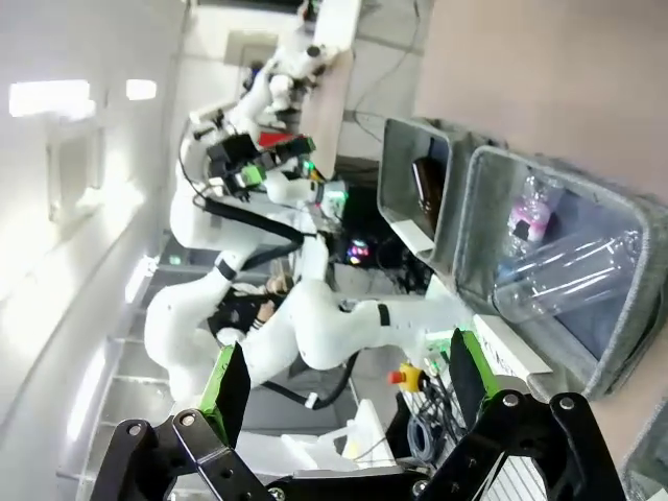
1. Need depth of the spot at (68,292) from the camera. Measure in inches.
83.0 in
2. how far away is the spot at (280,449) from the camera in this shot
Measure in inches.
43.8 in
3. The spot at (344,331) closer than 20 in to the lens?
no
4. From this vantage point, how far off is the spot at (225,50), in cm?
361.9 cm
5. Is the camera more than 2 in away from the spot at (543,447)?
yes
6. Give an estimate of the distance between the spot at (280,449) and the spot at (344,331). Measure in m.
0.589 m
